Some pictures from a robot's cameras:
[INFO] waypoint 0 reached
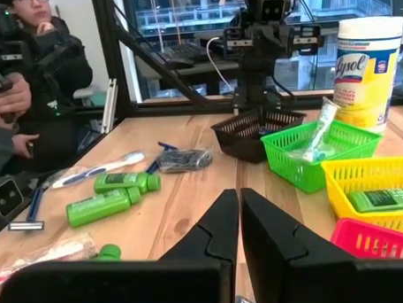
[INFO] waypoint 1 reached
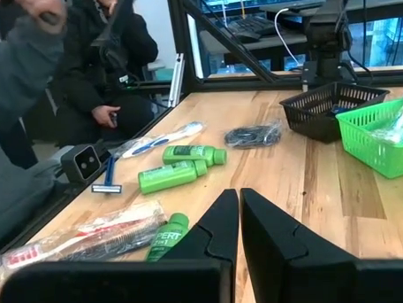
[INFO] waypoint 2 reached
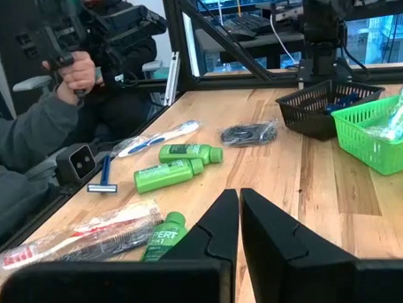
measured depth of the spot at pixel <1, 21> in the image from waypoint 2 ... 2.246 meters
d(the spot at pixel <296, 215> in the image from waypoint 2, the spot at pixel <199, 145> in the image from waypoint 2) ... 0.192 meters
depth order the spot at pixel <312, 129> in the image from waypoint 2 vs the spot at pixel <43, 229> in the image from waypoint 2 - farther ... the spot at pixel <312, 129> in the image from waypoint 2
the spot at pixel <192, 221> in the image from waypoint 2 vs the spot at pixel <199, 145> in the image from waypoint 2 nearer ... the spot at pixel <192, 221> in the image from waypoint 2
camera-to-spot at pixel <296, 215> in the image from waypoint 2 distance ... 0.325 meters
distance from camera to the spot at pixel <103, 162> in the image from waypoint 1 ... 0.490 meters
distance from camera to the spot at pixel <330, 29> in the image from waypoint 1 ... 0.596 meters
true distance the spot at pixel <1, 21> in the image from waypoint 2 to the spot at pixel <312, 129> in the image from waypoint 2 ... 2.656 meters
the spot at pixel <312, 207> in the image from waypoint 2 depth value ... 0.331 meters
